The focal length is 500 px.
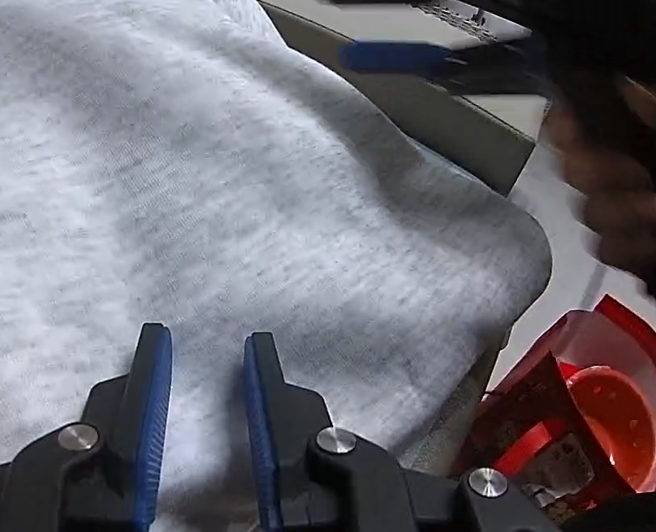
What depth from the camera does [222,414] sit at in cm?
11.5

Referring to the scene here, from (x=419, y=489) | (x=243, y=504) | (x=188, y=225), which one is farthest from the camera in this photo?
(x=188, y=225)

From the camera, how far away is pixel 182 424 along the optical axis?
0.109m

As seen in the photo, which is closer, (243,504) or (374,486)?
(374,486)

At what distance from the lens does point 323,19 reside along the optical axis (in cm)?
40.3

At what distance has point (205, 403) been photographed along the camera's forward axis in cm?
11.5

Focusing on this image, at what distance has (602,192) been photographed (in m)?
0.190

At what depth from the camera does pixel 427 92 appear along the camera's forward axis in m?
0.366

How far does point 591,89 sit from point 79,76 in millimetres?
198

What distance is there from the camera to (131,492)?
68 millimetres

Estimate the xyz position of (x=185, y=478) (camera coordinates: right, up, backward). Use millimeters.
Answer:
(-29, -47, -101)

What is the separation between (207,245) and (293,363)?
41 mm

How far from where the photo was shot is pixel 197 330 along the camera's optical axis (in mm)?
126

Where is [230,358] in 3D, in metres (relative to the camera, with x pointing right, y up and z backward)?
(-0.024, -0.024, -0.125)

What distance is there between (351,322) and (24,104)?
0.125 metres

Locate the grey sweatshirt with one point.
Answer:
(84, 173)

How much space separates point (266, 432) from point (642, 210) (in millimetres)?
182

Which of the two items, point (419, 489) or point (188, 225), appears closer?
point (419, 489)
